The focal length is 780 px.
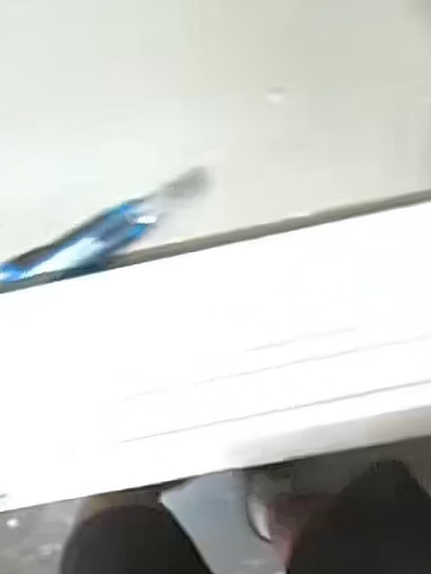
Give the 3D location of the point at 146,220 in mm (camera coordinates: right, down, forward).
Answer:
(-55, -50, 623)

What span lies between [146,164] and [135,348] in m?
0.16

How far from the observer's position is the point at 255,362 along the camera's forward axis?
2.157 feet

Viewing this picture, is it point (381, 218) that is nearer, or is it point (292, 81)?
point (381, 218)

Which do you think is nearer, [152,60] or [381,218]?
[381,218]

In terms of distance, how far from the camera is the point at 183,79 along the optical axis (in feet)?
2.20

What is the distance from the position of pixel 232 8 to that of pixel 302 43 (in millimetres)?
62

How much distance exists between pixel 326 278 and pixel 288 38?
19.3 cm

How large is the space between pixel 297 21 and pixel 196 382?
0.30 m

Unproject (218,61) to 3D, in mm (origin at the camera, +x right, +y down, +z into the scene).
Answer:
(1, -180, 668)

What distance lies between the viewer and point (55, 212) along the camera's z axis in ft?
2.18

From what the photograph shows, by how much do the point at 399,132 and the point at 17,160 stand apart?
0.30 m

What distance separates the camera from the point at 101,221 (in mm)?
620

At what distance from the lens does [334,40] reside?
650mm

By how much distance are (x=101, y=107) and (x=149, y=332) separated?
0.620 feet

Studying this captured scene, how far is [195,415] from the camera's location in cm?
66.4

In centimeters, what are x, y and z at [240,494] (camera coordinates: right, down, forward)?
(4.4, 36.6, 134.9)

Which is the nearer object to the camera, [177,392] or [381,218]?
[381,218]

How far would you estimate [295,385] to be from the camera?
65.1 centimetres

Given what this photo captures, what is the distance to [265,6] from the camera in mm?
656

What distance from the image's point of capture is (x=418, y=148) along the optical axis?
637mm
